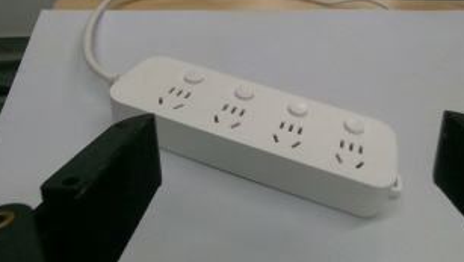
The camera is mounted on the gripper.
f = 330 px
The power strip, length end to end, in cm?
=> Somewhere around 20.0 centimetres.
From this vantage point, how far off is the power strip, in cm?
=> Somewhere near 21.1 centimetres.
